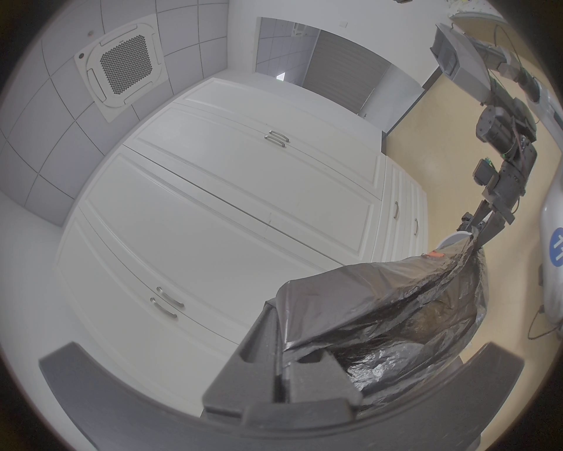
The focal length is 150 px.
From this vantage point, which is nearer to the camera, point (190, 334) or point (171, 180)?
point (190, 334)

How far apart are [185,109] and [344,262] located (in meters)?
1.111

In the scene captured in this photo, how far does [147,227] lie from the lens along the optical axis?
1.431 ft

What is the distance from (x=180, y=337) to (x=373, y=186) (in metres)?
1.034

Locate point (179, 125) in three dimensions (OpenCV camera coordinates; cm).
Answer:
(-51.9, -50.7, 59.1)

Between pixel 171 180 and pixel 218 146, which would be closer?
pixel 171 180

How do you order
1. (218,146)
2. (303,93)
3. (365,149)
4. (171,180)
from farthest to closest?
(303,93) → (365,149) → (218,146) → (171,180)

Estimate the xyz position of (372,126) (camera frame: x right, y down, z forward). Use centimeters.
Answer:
(146.5, -159.7, 194.3)

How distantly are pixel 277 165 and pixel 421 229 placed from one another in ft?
2.937

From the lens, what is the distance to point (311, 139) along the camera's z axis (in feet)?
2.334

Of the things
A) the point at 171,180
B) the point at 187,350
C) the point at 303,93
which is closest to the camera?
the point at 187,350

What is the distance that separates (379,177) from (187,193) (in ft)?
3.075

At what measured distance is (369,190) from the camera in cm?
68.5

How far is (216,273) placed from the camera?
0.447 meters

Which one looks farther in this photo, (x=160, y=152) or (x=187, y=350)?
(x=160, y=152)

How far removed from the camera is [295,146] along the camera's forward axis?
2.205 ft

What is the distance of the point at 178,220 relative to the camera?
18.46 inches

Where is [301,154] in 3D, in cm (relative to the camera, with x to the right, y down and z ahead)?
(9.1, -33.4, 66.4)

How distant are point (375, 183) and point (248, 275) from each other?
751 millimetres

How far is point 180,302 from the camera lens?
1.294 ft

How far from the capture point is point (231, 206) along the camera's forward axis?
1.715ft

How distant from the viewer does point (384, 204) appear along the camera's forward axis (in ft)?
2.221

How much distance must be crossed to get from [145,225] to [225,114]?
660mm
